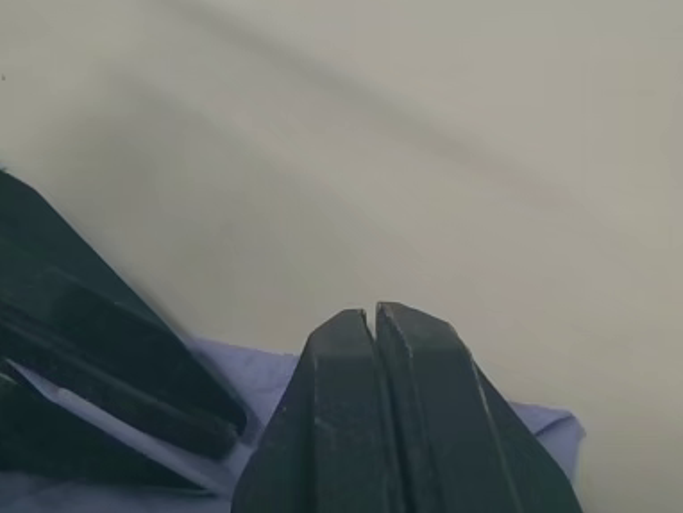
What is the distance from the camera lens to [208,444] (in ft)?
0.308

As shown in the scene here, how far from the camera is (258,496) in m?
0.064

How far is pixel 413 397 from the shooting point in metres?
0.069

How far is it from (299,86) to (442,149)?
35mm

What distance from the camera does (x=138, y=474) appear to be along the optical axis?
0.302ft

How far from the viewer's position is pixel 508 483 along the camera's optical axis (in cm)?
6.3

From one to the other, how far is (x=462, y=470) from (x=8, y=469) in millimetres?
61

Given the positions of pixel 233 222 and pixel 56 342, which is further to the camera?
pixel 233 222

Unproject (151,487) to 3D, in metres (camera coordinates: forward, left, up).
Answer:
(0.092, 0.025, -0.031)

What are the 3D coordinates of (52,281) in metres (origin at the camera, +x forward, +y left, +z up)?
(0.092, 0.039, -0.003)

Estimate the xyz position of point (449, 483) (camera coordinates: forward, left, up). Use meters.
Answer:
(0.061, -0.009, -0.020)

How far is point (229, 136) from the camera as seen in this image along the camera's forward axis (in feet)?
0.463

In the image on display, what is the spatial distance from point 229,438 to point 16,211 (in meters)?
0.043

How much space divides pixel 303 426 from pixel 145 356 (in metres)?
0.033

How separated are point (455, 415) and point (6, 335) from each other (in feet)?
0.191

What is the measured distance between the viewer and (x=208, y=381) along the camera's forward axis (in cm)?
9.6

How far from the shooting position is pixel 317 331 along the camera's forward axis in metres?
0.085

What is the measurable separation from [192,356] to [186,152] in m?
0.055

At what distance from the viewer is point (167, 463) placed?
9.2cm

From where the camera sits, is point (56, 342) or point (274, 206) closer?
point (56, 342)
